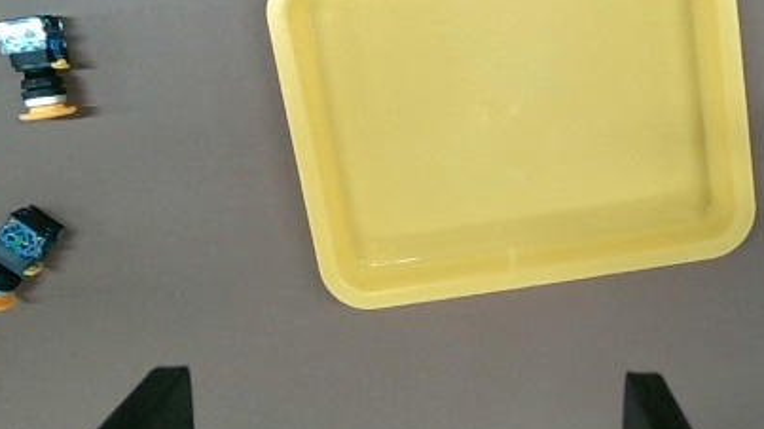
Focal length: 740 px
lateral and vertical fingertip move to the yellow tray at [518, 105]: 0.055 metres right, 0.026 metres up
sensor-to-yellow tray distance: 0.562 metres
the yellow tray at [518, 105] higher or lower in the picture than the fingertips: higher
